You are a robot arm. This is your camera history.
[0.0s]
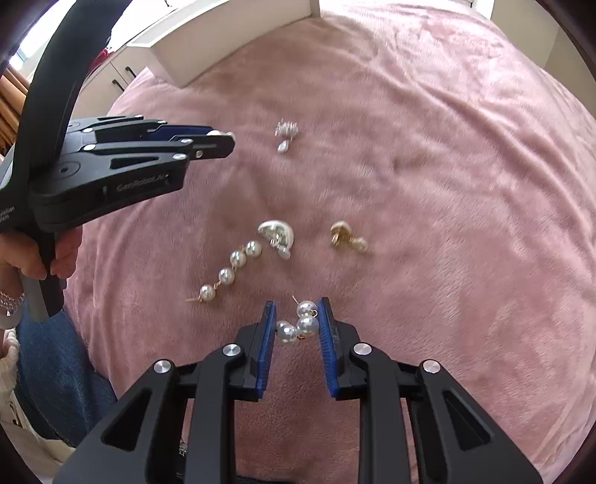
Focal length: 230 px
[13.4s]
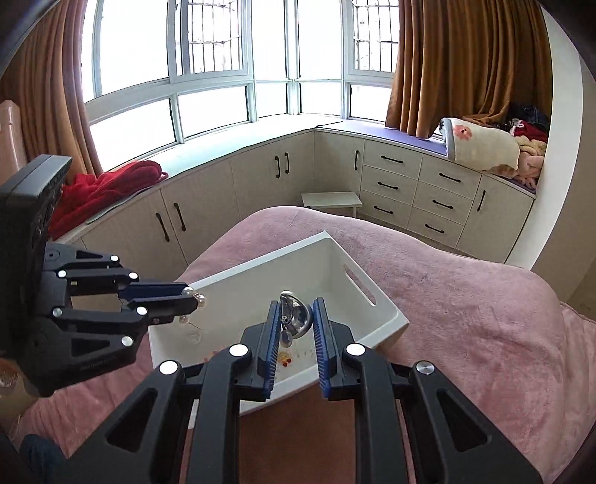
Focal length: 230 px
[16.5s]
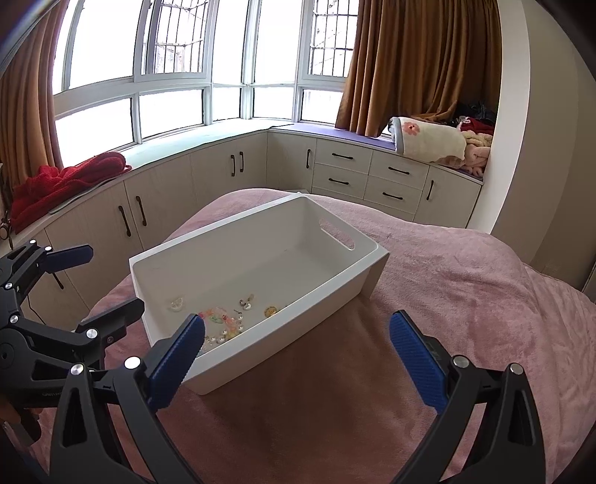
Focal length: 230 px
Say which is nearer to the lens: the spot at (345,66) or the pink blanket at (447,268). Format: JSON {"answer": "pink blanket at (447,268)"}
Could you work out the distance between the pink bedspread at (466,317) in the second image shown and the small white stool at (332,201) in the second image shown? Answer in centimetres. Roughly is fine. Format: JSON {"answer_cm": 115}
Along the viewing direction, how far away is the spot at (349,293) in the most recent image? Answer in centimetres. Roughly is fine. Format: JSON {"answer_cm": 30}
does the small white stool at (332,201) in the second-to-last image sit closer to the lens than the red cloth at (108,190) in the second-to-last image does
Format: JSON {"answer": false}
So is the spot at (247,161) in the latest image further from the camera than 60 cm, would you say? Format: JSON {"answer": true}
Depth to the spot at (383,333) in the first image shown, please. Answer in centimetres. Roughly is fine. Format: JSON {"answer_cm": 13}
